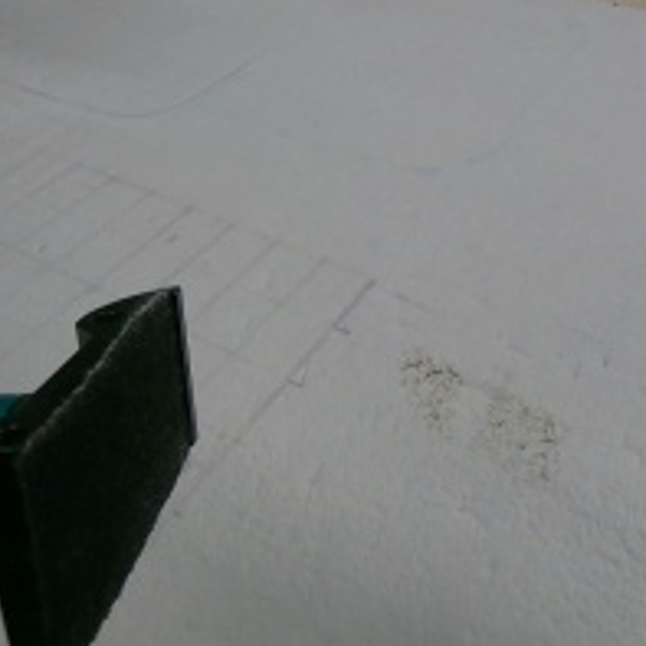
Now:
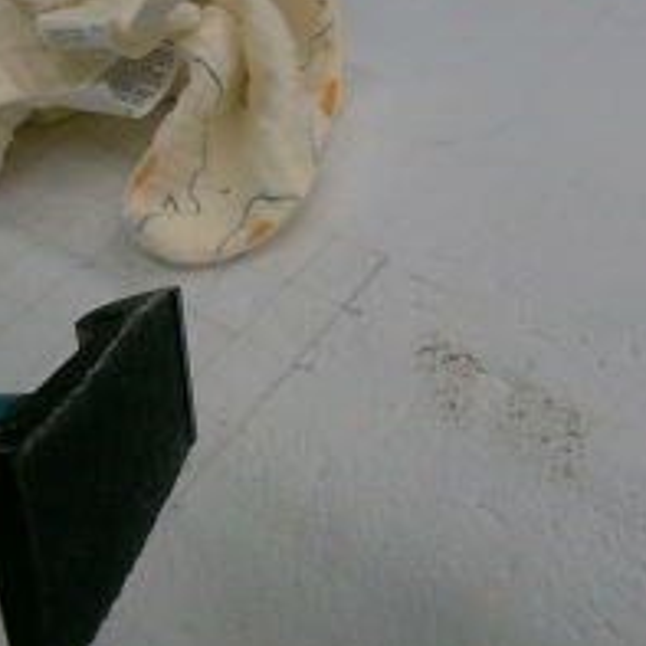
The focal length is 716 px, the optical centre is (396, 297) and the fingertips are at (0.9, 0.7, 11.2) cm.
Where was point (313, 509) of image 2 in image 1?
[306, 514]
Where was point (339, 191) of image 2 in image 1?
[328, 218]
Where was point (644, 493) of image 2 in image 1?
[614, 494]
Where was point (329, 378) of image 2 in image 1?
[320, 393]
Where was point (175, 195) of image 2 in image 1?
[173, 224]
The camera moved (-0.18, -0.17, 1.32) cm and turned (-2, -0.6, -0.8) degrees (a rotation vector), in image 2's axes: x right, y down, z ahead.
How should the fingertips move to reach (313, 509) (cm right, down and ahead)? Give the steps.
In image 1: (306, 514)
Lens distortion: small
Without the rotation = (306, 514) rotated by (2, 0.6, 0.8) degrees = (312, 486)
Disparity in y = 486 - 509 = -23 px
Pixels from centre = 486 - 297 = 189 px
Depth = (focal length × move down - pixels from centre × move ahead) / disparity = (716 × (-0.17) - 189 × 1.32) / (-23) = (-121.72 - 249.48) / (-23) = -371.2 / (-23) = 16.1 cm
Right of the camera = (x - centre x) × depth / focal length = (313 - 396) × 16.1 / 716 = -1.9 cm
Down from the camera = (y - centre y) × depth / focal length = (509 - 297) × 16.1 / 716 = 4.8 cm
Offset = (right, down, depth) - fingertips = (-1.9, 4.8, 16.1) - (0.9, 0.7, 11.2) = (-2.8, 4.1, 4.9) cm
Is that point where the fingertips would close? no
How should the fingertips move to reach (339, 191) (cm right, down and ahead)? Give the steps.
In image 1: (328, 218)
Lens distortion: small
Without the rotation = (328, 218) rotated by (2, 0.6, 0.8) degrees = (337, 192)
Disparity in x = 337 - 339 = -2 px, too small to triangulate
Depth ≈ 24.2 cm
Right of the camera = (x - centre x) × depth / focal length = (339 - 396) × 24.2 / 716 = -1.9 cm
Down from the camera = (y - centre y) × depth / focal length = (191 - 297) × 24.2 / 716 = -3.6 cm
Offset = (right, down, depth) - fingertips = (-1.9, -3.6, 24.2) - (0.9, 0.7, 11.2) = (-2.8, -4.3, 13.0) cm
Is that point where the fingertips would close? no
